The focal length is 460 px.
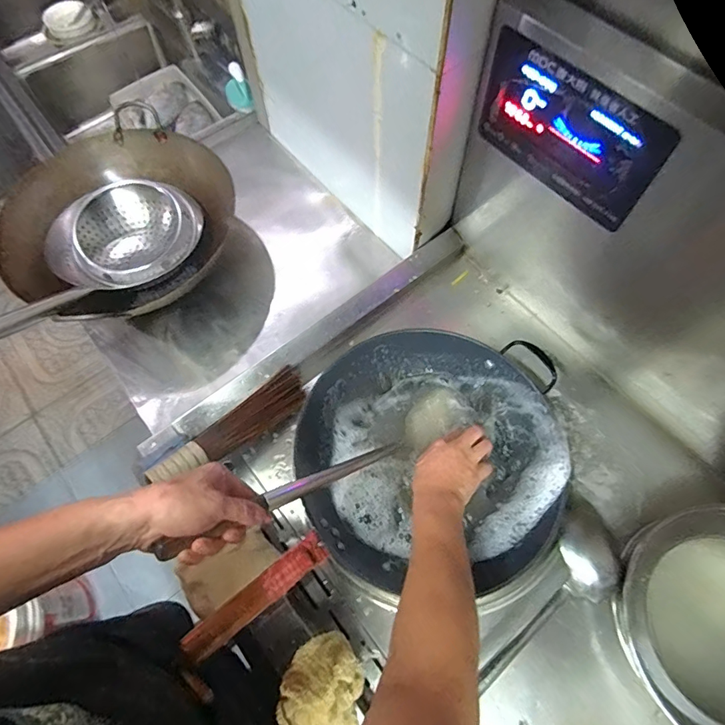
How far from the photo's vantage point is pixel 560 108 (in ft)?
1.83

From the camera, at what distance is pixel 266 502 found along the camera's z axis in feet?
1.73

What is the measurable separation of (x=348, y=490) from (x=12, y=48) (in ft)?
6.31

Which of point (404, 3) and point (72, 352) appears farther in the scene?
point (72, 352)

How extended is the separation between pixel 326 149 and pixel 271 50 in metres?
0.23

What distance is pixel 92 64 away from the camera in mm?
1485

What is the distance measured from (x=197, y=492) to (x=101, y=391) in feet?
4.63

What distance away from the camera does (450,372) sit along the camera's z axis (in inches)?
29.54

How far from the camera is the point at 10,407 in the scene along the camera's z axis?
1624 mm

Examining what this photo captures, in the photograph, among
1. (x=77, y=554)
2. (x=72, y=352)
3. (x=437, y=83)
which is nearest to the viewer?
(x=77, y=554)

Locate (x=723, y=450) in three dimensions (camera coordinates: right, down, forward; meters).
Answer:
(0.593, 0.145, 0.750)

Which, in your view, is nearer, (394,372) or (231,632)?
(231,632)

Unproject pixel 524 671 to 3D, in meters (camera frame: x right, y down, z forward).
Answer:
(0.232, 0.443, 0.655)

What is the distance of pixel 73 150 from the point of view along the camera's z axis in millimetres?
900

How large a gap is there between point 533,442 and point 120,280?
79.7 cm

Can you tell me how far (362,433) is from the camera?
71.3 centimetres

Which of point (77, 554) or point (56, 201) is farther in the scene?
point (56, 201)

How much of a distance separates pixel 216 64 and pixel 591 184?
3.739ft

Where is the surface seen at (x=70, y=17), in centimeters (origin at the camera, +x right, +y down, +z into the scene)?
(-94.5, -111.5, 147.5)

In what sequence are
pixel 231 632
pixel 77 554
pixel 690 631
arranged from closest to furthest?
pixel 77 554
pixel 231 632
pixel 690 631

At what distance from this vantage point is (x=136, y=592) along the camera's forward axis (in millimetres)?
1390

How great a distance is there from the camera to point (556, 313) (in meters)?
0.87

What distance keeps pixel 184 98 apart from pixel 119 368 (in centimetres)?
90.1
